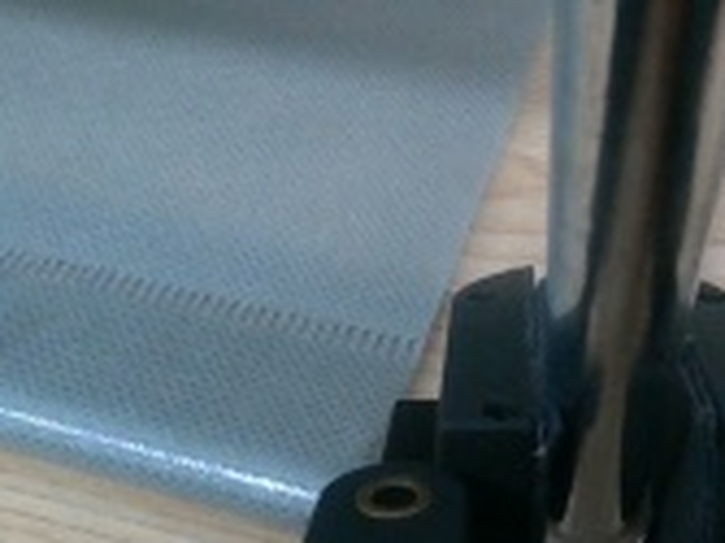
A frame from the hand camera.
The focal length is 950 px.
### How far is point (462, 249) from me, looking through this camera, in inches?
5.6 in

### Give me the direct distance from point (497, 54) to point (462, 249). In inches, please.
1.7 in

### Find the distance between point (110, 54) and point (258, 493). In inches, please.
3.7 in

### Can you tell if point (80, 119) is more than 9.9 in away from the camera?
no

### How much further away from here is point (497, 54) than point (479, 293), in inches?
2.7 in

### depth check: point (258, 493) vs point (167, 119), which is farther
point (167, 119)

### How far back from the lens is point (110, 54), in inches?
7.1 in

